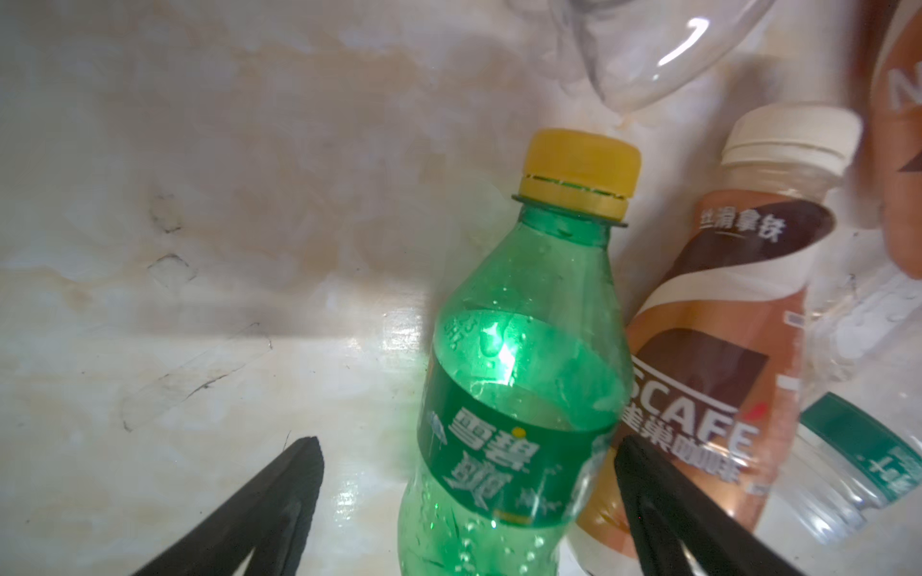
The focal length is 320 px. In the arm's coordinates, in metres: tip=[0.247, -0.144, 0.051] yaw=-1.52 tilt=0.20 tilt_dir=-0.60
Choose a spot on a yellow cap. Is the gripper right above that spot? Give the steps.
Yellow cap: pixel (581, 171)
Going straight down, the gripper lands at: (463, 460)
Error right in the picture ≈ 0.031 m
Error up in the picture ≈ 0.077 m
Picture right, in the arm's axes = (cos(yaw), sin(yaw)) = (cos(-1.52), sin(-1.52)) = (0.051, -0.999)
Picture up, in the arm's axes = (-sin(yaw), cos(yaw)) = (0.999, 0.051)
Move = error right * picture right + error up * picture up = 0.031 * (0.051, -0.999) + 0.077 * (0.999, 0.051) = (0.079, -0.027) m
New position = tip + move = (0.247, -0.144) + (0.079, -0.027) = (0.326, -0.171) m
Length of the move = sqrt(0.079^2 + (-0.027)^2) = 0.083 m
Lined up (within 0.02 m)? 0.083 >= 0.02, so no
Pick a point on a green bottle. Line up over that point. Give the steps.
Green bottle: pixel (529, 378)
Going straight down, the gripper lands at: (463, 460)
Error right in the picture ≈ 0.016 m
Error up in the picture ≈ 0.030 m
Picture right, in the arm's axes = (cos(yaw), sin(yaw)) = (cos(-1.52), sin(-1.52)) = (0.051, -0.999)
Picture up, in the arm's axes = (-sin(yaw), cos(yaw)) = (0.999, 0.051)
Move = error right * picture right + error up * picture up = 0.016 * (0.051, -0.999) + 0.030 * (0.999, 0.051) = (0.031, -0.014) m
New position = tip + move = (0.247, -0.144) + (0.031, -0.014) = (0.278, -0.158) m
Length of the move = sqrt(0.031^2 + (-0.014)^2) = 0.034 m
Already lined up (within 0.02 m)? 0.034 >= 0.02, so no
